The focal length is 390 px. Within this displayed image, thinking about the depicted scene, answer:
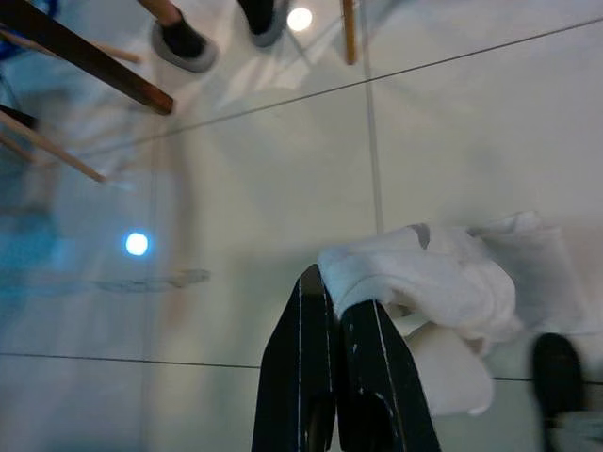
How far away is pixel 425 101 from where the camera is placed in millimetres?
795

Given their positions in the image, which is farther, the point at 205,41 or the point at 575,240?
the point at 205,41

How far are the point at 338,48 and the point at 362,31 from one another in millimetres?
64

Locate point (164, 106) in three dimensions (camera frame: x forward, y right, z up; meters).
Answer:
(0.999, -0.374, 0.305)

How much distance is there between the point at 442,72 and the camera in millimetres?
797

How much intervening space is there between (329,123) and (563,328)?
587mm

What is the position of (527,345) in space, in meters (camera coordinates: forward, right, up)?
(0.623, 0.357, -0.199)

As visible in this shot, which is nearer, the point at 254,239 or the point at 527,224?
the point at 527,224

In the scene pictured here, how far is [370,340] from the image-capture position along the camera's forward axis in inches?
2.80

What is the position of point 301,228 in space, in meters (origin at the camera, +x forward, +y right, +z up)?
(0.835, -0.014, -0.010)

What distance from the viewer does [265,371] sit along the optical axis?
0.239 ft

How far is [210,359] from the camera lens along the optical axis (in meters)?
0.860

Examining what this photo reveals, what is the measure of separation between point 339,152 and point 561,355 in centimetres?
54.3

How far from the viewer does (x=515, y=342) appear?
63.3cm

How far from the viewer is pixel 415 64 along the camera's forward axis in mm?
817

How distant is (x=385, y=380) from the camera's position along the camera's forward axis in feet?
0.215

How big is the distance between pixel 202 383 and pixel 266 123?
0.620 meters

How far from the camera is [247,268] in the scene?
861 mm

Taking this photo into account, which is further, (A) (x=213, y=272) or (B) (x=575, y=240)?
(A) (x=213, y=272)

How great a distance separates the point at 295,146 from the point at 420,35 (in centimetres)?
36.1

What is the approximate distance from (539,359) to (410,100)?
536 mm
